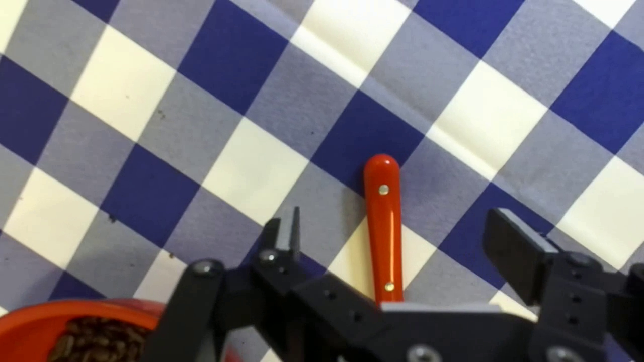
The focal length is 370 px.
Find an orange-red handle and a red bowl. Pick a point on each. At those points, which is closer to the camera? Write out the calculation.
Orange-red handle: pixel (383, 227), depth: about 18.1 cm
Red bowl: pixel (55, 308), depth: about 14.9 cm
Depths: 14.9 < 18.1
Closer: red bowl
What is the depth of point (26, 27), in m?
0.19
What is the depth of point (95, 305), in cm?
14.6
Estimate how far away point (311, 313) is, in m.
0.09
